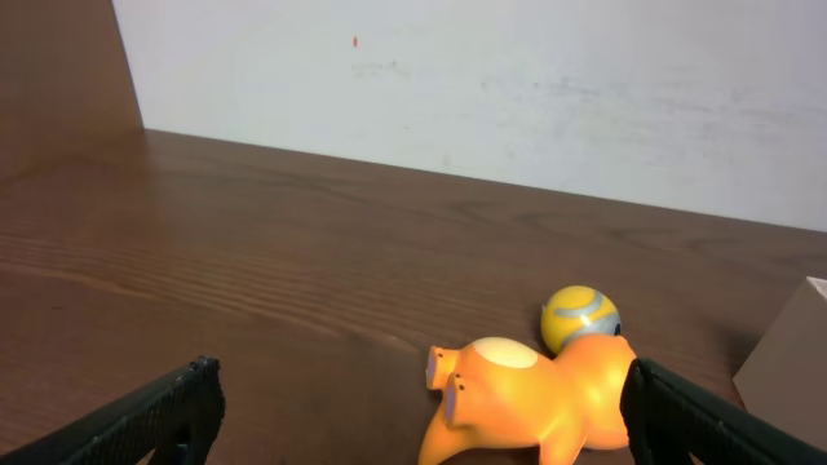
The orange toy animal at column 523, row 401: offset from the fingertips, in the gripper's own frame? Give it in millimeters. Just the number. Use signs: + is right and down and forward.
57, 104, 88
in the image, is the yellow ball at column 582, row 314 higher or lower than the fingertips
higher
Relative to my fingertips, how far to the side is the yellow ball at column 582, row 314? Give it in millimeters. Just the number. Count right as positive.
119
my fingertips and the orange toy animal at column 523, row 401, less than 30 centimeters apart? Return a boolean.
true
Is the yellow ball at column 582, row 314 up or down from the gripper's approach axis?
down
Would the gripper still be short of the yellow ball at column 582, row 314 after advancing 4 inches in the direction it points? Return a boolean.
true
